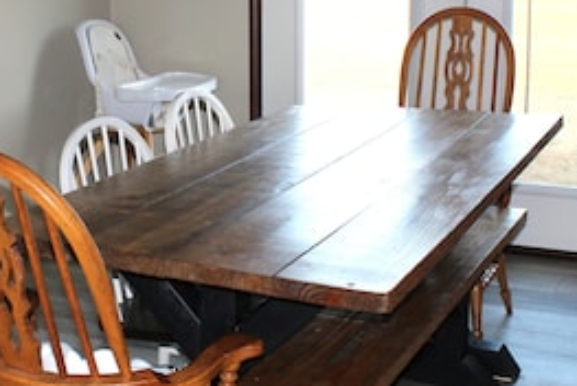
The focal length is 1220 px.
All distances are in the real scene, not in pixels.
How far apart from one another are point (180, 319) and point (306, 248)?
39 cm

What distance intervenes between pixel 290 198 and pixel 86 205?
0.48m

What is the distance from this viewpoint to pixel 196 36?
17.6 ft

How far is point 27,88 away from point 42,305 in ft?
9.45

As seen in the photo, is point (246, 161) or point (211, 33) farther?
point (211, 33)

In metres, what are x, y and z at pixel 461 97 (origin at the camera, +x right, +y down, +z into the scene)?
(0.62, -0.34, 4.40)

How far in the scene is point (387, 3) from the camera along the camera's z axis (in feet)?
16.4

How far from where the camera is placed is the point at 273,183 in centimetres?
302

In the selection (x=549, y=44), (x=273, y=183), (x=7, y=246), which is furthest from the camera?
(x=549, y=44)

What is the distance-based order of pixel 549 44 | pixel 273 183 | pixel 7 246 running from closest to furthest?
pixel 7 246
pixel 273 183
pixel 549 44

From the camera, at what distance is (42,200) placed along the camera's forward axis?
2.01 metres

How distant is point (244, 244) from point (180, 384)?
0.43 m

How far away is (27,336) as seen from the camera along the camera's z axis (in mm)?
2198

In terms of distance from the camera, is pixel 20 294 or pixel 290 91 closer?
pixel 20 294

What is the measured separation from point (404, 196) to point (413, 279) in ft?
1.88

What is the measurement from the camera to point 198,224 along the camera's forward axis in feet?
8.65

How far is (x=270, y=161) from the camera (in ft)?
10.7

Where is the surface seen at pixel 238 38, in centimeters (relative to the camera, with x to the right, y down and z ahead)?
(-22, -68, 530)

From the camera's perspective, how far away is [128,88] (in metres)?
4.87

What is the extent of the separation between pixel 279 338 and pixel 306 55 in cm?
262

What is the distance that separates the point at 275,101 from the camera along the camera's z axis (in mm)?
5307

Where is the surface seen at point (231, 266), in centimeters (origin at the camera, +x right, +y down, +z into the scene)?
(-11, 14, 235)
